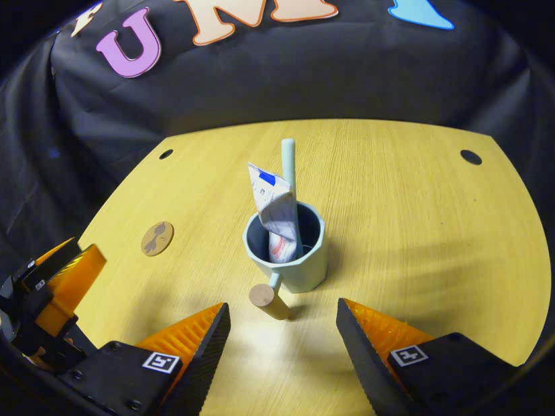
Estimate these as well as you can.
Pixel (425, 223) has a depth from the camera of two hundred sixty millimetres.
The distance between the camera and pixel (366, 359) comes out to seventy-one millimetres.
Seen from the camera, pixel (180, 205) lies at a depth of four hundred twenty-six millimetres.
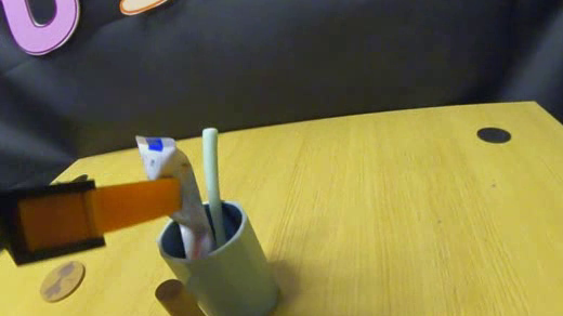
Pixel (49, 87) has a depth from the camera of six hundred fifty-six millimetres.
The distance between the camera and pixel (271, 113) comes out to six hundred eighty millimetres.
Seen from the camera, pixel (60, 76) lies at a depth of six hundred forty-nine millimetres.
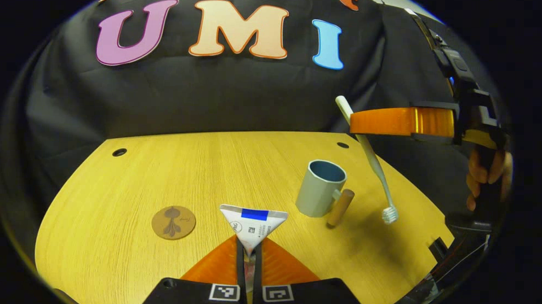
Pixel (206, 129) has a depth from the camera of six hundred thirty-one millimetres.
The distance between the camera and pixel (362, 156) comes out to six hundred twenty-six millimetres.
Seen from the camera, pixel (197, 217) lies at a depth of two hundred seventy-six millimetres.
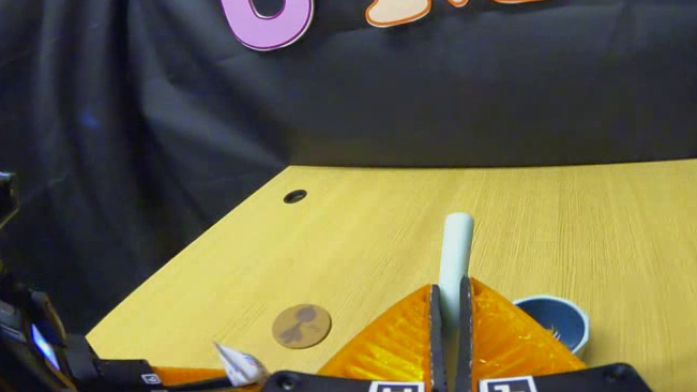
Pixel (358, 9) has a depth from the camera of five hundred twenty millimetres.
The distance between the camera and pixel (647, 100) comes out to three hundred eighty millimetres.
Seen from the camera, pixel (531, 360) lies at a depth of eighty millimetres.
